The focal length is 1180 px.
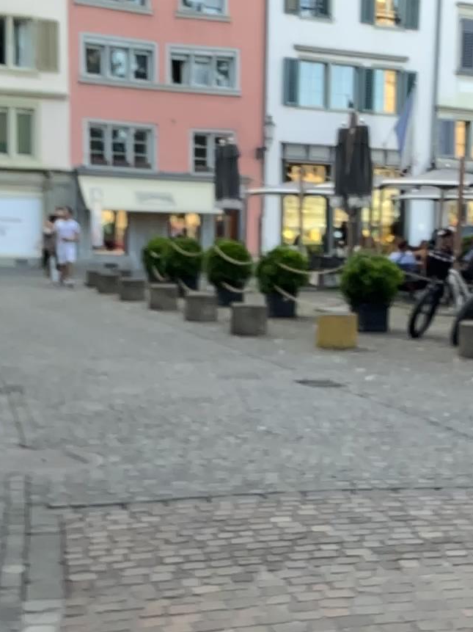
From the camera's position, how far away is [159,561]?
4646mm

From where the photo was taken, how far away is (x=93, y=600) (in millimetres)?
4165

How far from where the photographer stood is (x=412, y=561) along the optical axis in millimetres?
4558

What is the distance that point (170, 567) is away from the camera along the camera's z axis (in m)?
4.56
